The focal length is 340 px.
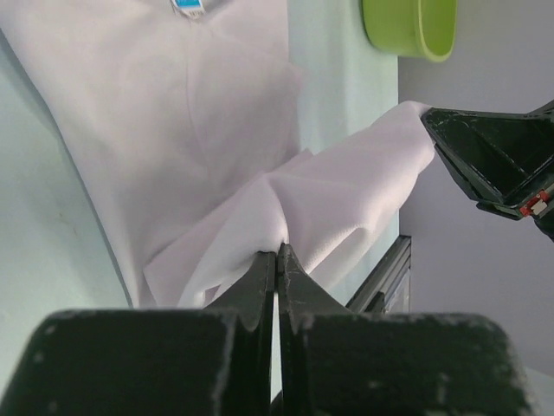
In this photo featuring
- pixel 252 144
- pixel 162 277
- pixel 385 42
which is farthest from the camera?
pixel 385 42

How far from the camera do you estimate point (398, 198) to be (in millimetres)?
178

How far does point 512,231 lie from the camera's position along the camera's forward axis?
2.160 ft

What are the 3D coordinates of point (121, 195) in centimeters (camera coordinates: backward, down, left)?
(-19.7, -0.9, 9.3)

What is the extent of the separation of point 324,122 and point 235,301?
0.336 meters

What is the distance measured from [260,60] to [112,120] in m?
0.148

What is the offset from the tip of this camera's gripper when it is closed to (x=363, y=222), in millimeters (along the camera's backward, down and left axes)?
(-3, -12, -39)

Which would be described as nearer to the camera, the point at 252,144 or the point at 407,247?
the point at 252,144

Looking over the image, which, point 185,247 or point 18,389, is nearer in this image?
point 18,389

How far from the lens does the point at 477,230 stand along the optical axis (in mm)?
695

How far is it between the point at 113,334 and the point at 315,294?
0.205 ft

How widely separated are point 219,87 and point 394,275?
0.560m

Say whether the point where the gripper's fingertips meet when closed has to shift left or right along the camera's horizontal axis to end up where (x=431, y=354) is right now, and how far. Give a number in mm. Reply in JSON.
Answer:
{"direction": "right", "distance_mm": 16}

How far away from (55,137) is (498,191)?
27.5cm

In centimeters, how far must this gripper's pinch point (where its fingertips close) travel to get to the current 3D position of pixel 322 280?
3.1

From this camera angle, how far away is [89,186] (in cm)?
18.1

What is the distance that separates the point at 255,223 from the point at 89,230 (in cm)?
10.6

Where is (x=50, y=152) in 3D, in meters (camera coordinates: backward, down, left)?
(-0.165, -0.029, 0.113)

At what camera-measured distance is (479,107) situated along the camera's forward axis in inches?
24.50

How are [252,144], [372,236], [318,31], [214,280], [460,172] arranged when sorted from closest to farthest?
1. [214,280]
2. [372,236]
3. [460,172]
4. [252,144]
5. [318,31]

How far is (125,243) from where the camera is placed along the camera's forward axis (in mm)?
202

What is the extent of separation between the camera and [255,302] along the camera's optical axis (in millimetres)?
83

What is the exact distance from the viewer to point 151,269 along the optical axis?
0.214 meters

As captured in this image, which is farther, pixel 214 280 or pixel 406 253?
pixel 406 253

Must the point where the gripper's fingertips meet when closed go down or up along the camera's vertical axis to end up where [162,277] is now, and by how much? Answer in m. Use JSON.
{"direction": "down", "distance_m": 0.025}

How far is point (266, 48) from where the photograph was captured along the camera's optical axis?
29.3 centimetres

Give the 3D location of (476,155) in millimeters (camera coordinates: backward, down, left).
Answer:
(-239, -39, -140)
